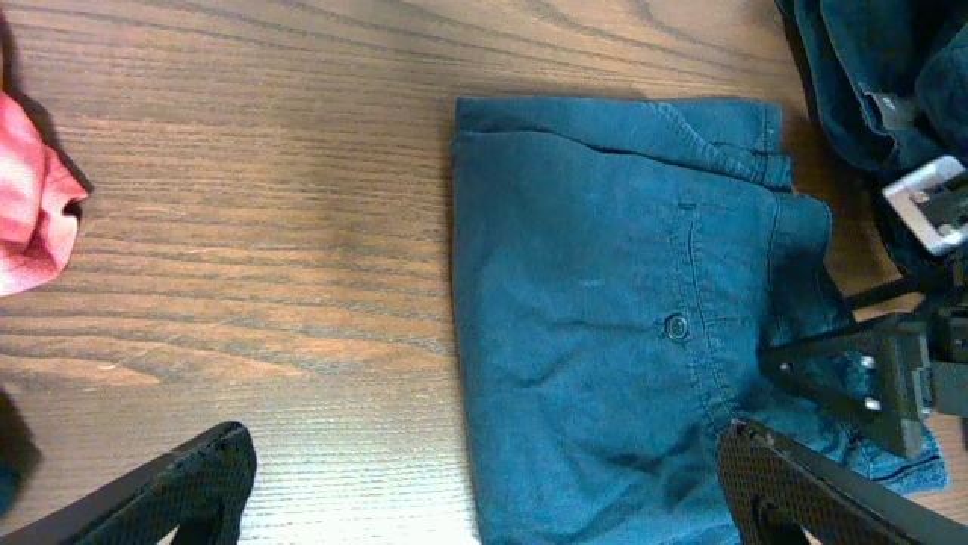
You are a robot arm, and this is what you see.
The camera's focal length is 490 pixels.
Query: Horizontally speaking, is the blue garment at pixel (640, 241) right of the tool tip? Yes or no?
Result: yes
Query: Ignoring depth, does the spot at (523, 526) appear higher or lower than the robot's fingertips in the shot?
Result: Lower.
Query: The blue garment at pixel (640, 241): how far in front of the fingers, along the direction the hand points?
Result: About 190 mm.
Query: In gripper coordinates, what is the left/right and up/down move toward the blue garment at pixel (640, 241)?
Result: 87 mm to the right, 35 mm down.
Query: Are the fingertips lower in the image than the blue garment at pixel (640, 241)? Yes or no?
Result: Yes.
